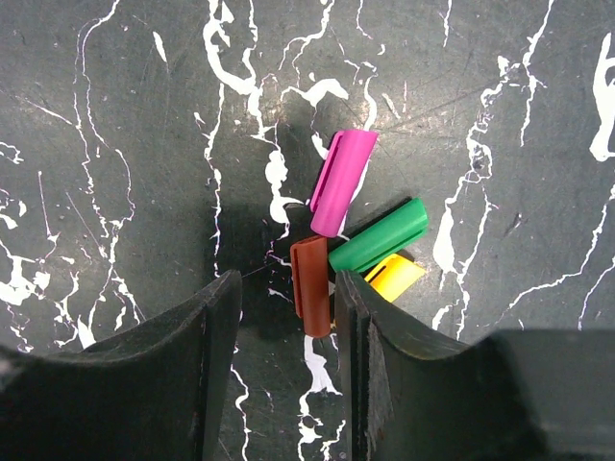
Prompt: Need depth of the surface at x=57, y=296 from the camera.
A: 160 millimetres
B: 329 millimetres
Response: A

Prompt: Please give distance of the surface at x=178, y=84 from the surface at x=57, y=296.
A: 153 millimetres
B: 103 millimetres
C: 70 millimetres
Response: B

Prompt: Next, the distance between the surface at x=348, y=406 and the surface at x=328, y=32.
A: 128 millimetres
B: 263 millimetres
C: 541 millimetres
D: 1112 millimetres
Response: A

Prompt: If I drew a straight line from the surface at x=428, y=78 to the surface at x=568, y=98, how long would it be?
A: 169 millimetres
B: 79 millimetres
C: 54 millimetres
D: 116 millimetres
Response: C

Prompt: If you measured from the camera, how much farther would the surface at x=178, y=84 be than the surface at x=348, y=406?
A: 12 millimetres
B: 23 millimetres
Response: B

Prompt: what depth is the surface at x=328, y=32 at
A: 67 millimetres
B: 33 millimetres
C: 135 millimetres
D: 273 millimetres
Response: C

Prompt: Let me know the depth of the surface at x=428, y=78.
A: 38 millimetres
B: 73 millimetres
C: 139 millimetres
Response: C

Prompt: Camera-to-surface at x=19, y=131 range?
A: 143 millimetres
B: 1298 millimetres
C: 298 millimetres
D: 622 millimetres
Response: A

